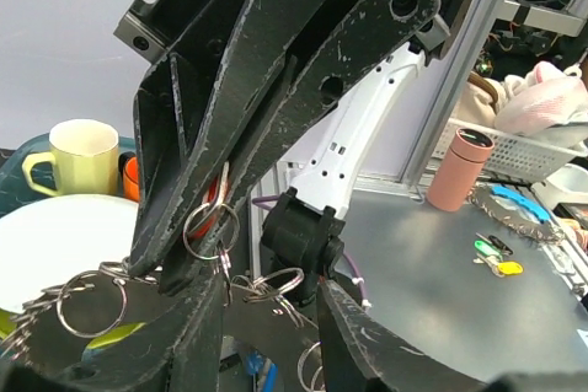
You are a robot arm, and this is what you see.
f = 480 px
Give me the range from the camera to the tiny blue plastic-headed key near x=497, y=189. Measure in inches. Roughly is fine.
About 37 in

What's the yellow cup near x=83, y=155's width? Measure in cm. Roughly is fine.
About 10 cm

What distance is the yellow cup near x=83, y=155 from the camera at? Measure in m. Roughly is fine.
About 0.57 m

